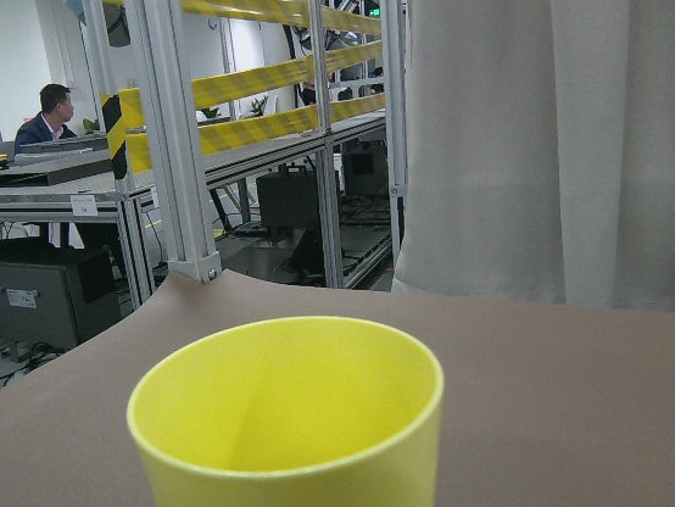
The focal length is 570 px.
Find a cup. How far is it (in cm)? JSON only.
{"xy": [286, 433], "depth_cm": 18.9}
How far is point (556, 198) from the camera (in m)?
0.91
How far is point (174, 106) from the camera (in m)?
0.44
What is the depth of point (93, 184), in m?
1.51
